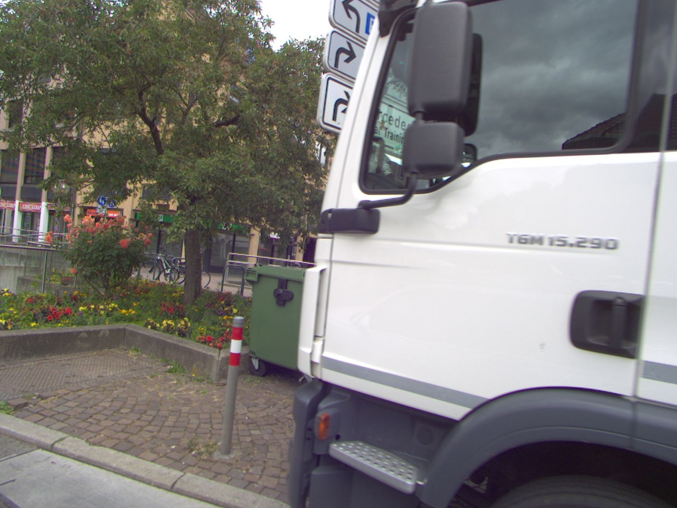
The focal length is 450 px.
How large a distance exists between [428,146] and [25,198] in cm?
3505

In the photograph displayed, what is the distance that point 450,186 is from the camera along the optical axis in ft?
5.24

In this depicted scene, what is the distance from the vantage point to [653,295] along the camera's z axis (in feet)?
4.31

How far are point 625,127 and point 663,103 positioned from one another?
18 centimetres

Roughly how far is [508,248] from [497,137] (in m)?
0.39

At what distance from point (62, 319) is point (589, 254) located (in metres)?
6.45

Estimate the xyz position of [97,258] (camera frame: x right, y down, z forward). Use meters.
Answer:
(-4.12, 0.07, 7.48)

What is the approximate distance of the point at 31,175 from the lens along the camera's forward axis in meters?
29.3

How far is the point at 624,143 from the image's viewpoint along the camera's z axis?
1386 millimetres

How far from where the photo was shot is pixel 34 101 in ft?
18.0

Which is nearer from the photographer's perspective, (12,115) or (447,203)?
(447,203)

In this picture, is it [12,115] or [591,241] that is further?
[12,115]

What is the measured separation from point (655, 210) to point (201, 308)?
736cm

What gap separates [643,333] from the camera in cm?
123

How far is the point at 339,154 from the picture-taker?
6.40 feet

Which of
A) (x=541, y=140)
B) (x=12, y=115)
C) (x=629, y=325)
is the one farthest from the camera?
(x=12, y=115)

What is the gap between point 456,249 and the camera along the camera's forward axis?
5.03ft

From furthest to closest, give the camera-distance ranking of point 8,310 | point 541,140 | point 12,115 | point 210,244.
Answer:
point 210,244, point 12,115, point 8,310, point 541,140

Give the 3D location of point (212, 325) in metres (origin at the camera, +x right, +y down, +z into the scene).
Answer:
(-1.94, 1.06, 6.77)

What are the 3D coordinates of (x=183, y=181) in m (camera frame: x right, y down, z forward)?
(-1.92, -0.86, 5.46)

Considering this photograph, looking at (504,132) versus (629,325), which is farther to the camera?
(504,132)

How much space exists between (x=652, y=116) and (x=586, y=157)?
0.20m

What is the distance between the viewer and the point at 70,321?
5.96 metres
